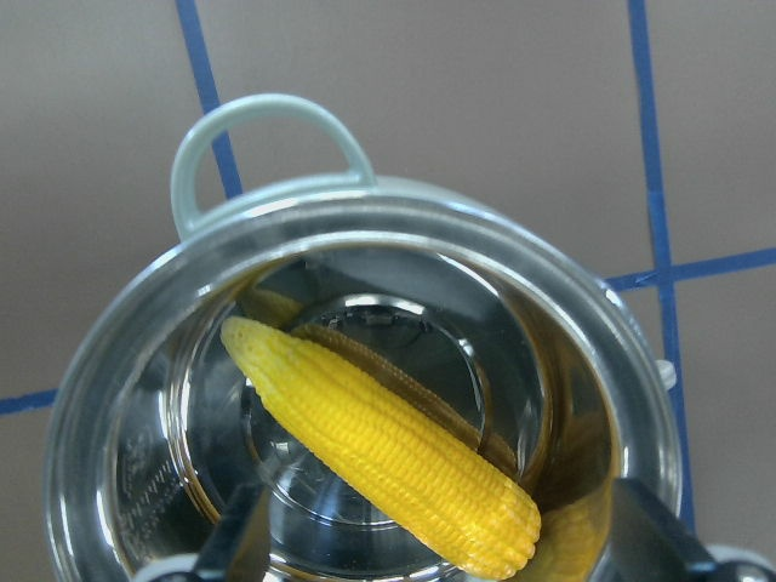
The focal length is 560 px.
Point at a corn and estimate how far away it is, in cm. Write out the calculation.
Location: (394, 455)
Opposite edges: (223, 325), (529, 558)
Apparent size = sqrt((529 - 223)^2 + (558 - 325)^2) = 385 px
Physical size ≈ 17.9 cm
Depth = focal length * physical size / apparent size = 560 * 17.9 / 385 = 26.0 cm
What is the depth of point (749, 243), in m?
0.34
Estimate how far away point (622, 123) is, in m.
0.32
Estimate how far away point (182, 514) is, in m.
0.28
